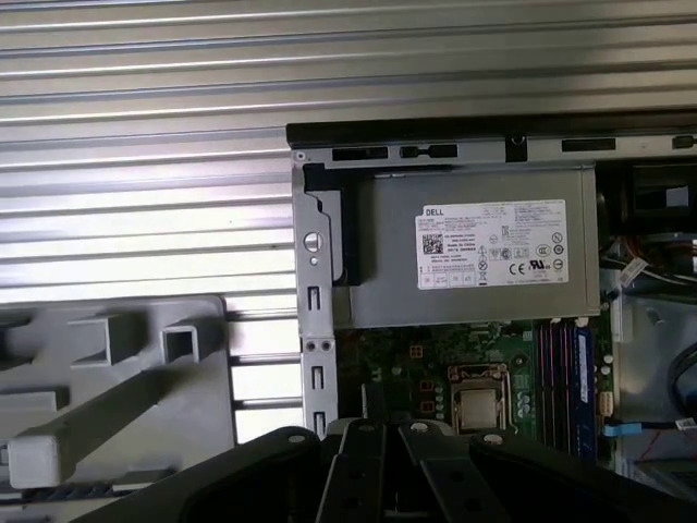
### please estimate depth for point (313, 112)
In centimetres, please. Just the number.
37.0

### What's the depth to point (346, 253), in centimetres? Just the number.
20.7

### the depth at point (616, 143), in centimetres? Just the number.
20.9

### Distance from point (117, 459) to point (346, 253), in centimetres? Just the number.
31.4

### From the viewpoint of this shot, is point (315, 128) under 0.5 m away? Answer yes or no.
yes

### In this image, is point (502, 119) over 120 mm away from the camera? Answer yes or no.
yes

